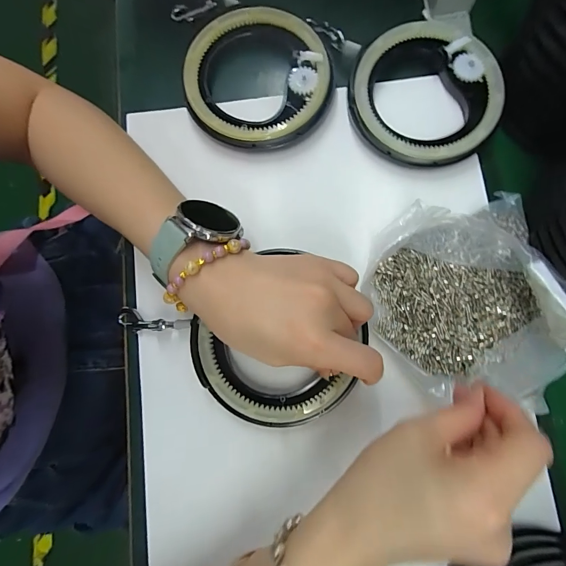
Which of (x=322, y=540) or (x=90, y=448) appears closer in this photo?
(x=322, y=540)

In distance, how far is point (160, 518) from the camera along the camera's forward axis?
279mm

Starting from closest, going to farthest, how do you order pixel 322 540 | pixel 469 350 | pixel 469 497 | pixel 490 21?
pixel 469 497
pixel 322 540
pixel 469 350
pixel 490 21

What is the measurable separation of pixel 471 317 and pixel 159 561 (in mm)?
289

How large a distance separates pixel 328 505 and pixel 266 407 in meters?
0.091

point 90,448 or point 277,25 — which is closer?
point 277,25

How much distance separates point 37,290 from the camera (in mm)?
370

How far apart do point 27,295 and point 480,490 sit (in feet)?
1.326

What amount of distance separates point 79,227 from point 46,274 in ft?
0.235

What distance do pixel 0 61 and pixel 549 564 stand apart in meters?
0.477

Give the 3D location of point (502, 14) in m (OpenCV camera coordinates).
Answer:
(0.242, -0.295, 0.351)

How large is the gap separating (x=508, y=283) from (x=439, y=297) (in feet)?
0.182

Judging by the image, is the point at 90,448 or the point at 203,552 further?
the point at 90,448

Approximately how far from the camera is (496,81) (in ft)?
0.866

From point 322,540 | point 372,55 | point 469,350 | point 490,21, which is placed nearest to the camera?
point 322,540

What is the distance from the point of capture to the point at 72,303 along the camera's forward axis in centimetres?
38.5

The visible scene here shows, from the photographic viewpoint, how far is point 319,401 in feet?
0.853

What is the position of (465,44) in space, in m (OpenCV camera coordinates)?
(0.157, -0.205, 0.278)

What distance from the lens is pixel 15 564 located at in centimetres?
102.6

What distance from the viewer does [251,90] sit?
1.039 ft

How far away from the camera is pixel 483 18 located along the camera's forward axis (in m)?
0.362

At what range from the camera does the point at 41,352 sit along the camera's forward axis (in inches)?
13.70

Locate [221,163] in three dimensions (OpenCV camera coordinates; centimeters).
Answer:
(-5.4, -10.9, 31.8)
